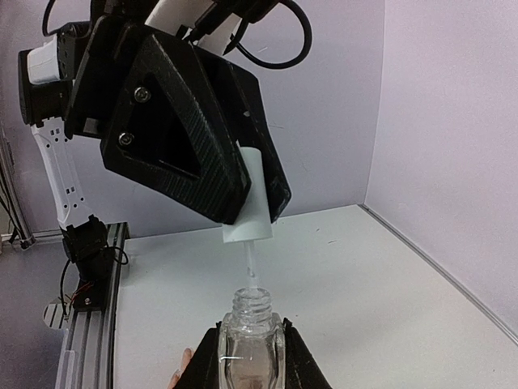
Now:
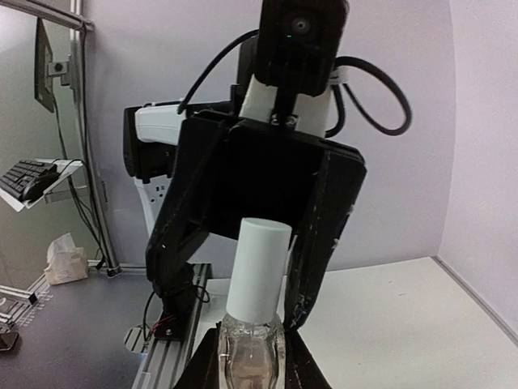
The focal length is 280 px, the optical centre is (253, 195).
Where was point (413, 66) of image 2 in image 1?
[340, 11]
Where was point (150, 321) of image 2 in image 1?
[68, 292]
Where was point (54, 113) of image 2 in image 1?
out of view
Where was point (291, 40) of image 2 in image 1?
moved
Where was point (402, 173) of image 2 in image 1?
[325, 118]
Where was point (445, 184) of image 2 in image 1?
[370, 131]
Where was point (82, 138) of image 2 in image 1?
out of view
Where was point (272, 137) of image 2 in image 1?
moved
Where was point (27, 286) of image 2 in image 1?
out of view
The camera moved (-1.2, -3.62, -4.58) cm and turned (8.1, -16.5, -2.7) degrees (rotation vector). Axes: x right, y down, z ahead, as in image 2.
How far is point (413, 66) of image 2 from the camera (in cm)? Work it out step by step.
Match in image 1: (340, 11)
Lens distortion: too large to triangulate
Depth by eye ≈ 62.2 cm
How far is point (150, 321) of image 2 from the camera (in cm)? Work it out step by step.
Match in image 1: (68, 292)
Lens distortion: too large to triangulate
Depth by eye ≈ 58.6 cm
